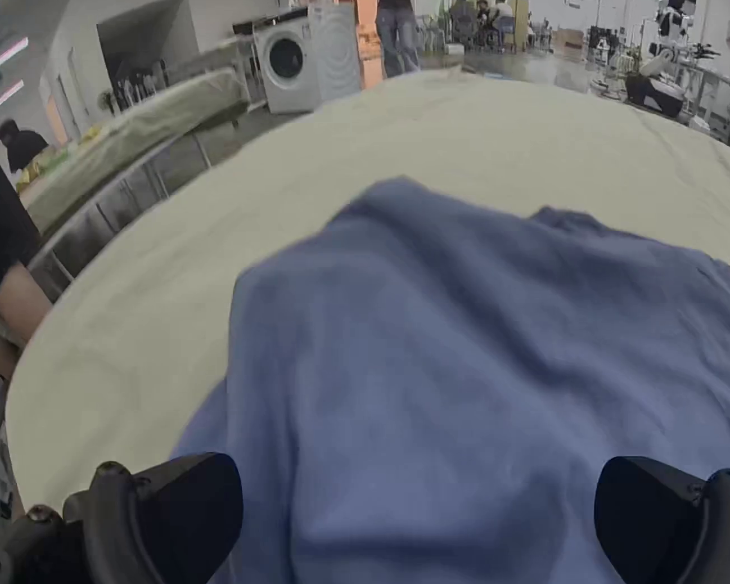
pixel (176, 223) camera range: 327 mm
pixel (406, 283) to pixel (575, 198) straight line: 201 mm
distance from pixel (343, 524) to pixel (176, 223): 350 mm
distance camera to pixel (153, 305): 230 mm
